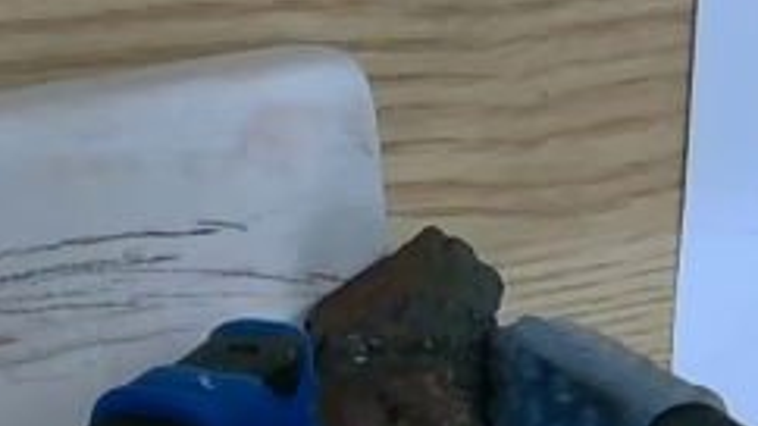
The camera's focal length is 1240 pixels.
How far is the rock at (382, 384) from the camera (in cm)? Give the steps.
Actual size ≈ 1.9 cm
Edge pixels: (320, 377), (482, 396)
Apparent size = √((482 − 320)² + (396 − 377)²) = 163 px
Depth = focal length × actual size / apparent size = 1240 × 1.9 / 163 = 14.5 cm
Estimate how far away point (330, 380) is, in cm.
14.2
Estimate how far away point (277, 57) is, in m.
0.119
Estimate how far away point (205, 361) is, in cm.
13.2
